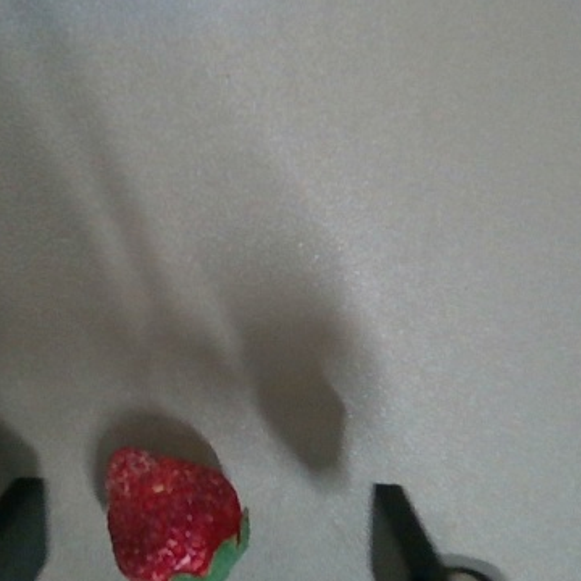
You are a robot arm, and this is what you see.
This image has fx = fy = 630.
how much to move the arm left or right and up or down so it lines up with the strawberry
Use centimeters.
0.5cm left and 1.5cm up
